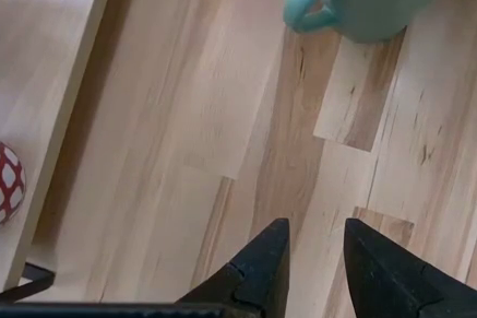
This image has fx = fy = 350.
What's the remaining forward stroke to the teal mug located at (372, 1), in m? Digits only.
0.118
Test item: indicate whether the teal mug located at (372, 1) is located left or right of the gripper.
right
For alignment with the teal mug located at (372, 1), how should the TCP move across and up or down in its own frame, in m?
right: 0.035, up: 0.078
